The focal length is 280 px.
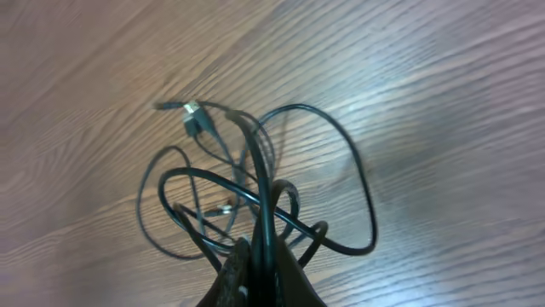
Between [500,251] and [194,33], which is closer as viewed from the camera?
[500,251]

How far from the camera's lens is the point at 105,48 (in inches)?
15.19

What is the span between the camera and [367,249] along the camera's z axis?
11.17 inches

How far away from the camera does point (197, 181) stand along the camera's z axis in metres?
0.352

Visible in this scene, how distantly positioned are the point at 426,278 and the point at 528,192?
0.116m

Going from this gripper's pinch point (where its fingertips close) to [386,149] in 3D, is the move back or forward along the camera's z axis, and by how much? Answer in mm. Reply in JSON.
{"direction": "forward", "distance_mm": 172}

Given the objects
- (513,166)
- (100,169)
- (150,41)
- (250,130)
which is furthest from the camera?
(100,169)

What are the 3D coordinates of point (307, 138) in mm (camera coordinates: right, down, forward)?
(40, -14, 294)

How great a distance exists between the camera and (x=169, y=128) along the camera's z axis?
360 millimetres

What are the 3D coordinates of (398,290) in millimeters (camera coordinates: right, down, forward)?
(129, 140, 277)

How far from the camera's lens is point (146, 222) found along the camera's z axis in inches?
15.47

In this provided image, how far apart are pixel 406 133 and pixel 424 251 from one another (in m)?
0.115

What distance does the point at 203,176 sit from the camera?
1.129 feet

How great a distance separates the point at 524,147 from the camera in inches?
8.94

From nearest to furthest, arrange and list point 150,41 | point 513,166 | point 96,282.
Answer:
point 513,166, point 150,41, point 96,282

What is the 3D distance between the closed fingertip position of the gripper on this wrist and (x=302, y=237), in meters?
0.223

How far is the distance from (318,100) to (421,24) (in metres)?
0.112

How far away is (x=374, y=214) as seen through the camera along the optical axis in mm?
277

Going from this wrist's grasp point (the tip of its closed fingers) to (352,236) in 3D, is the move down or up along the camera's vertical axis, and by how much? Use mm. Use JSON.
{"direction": "down", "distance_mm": 53}

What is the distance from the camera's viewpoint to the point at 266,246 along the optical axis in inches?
3.23

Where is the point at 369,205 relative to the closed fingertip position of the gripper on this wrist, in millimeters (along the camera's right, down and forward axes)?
(100, 19, 183)

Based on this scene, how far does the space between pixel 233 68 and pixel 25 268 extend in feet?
1.859

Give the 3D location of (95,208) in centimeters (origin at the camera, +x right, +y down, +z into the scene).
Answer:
(-27.3, 8.8, 43.0)

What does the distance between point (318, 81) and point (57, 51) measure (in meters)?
0.411

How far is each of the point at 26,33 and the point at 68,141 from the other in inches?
7.47

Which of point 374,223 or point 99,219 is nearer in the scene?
point 374,223

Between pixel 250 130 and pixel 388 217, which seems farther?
pixel 250 130
